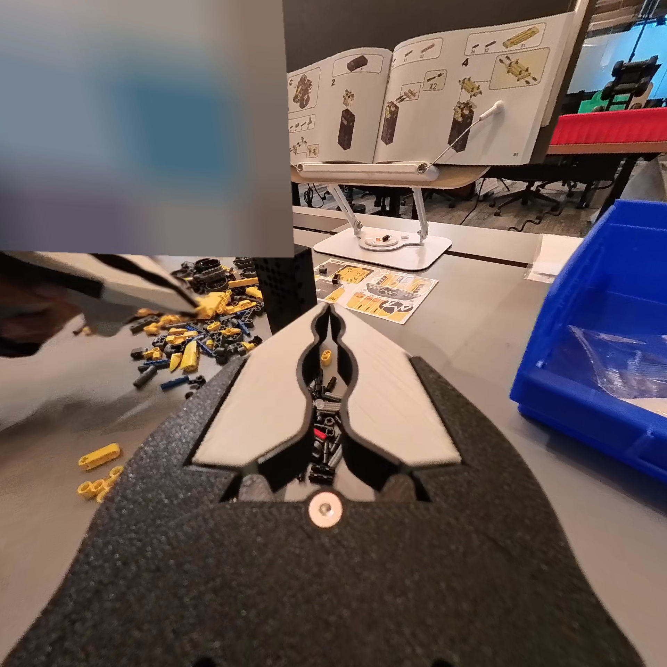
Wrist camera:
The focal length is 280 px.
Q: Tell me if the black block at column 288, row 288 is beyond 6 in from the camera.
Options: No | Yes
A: Yes
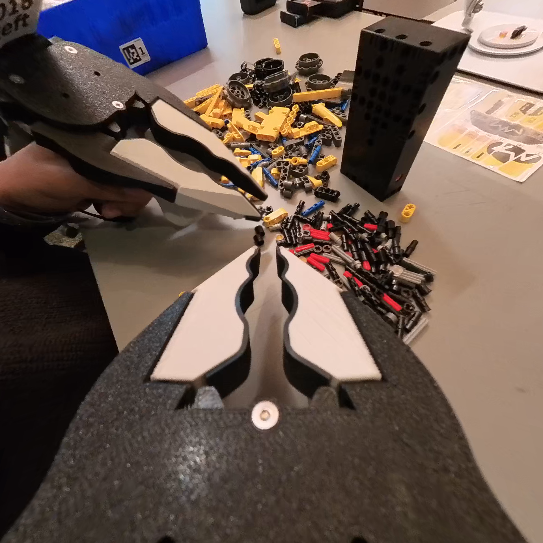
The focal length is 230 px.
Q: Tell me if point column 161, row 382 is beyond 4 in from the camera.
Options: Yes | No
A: No
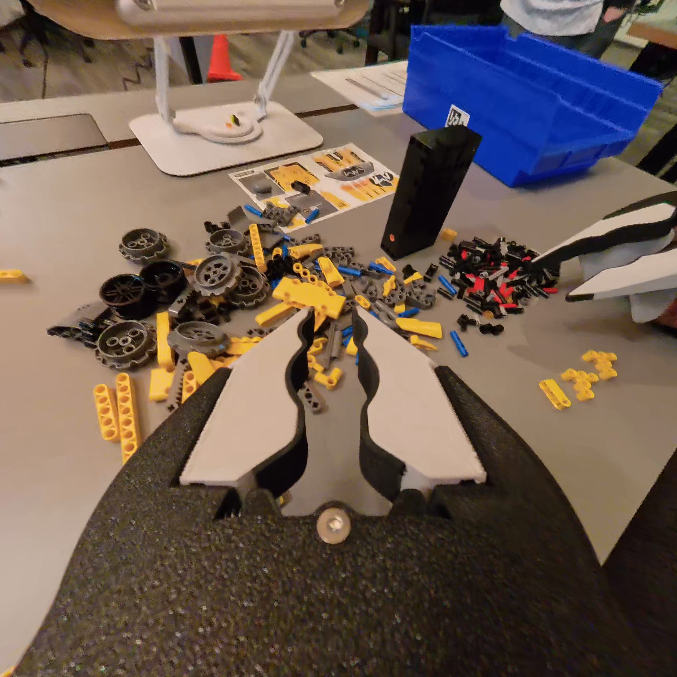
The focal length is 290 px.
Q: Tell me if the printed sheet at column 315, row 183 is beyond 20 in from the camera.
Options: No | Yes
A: No
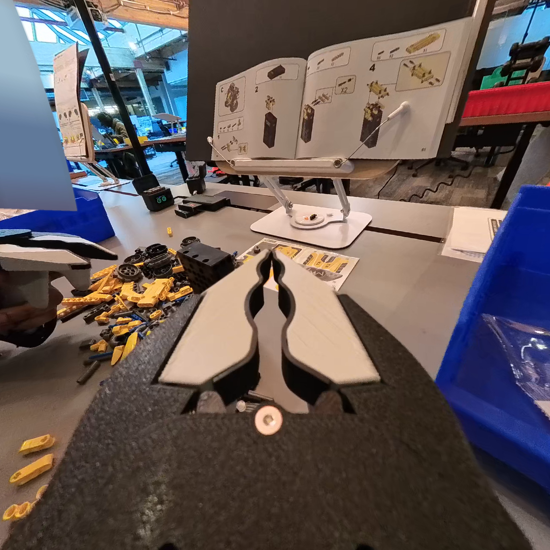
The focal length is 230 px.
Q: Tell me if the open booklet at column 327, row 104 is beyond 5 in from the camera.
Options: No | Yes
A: Yes
